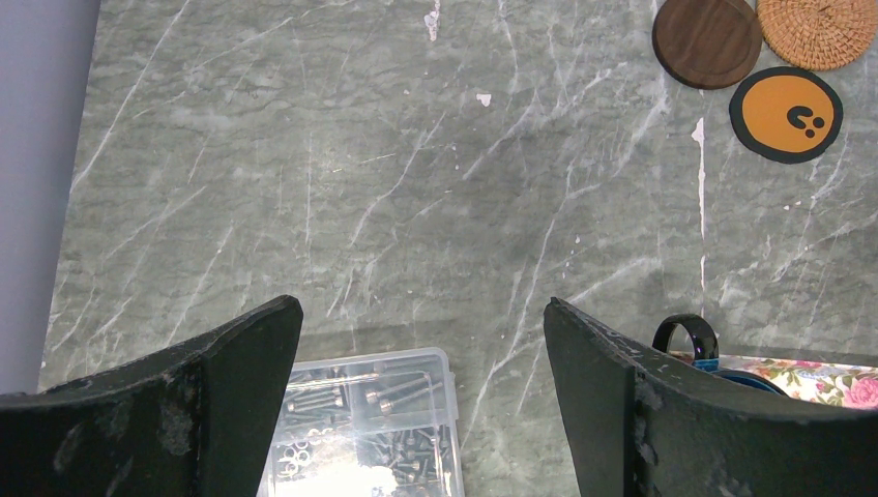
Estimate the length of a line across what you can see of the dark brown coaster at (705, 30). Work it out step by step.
Physical size ≈ 9.0 cm
Edges: (653, 44), (761, 44)
Size in the image = 761 - 653 = 108 px
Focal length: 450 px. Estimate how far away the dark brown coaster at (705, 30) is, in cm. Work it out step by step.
Distance = focal length · physical size / size in the image = 450 · 9.0 / 108 = 37.5 cm
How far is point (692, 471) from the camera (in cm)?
6.4
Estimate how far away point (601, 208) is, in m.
0.35
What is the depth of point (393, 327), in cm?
34.2
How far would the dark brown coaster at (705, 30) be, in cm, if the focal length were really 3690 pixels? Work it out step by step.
Distance = focal length · physical size / size in the image = 3690 · 9.0 / 108 = 307.5 cm
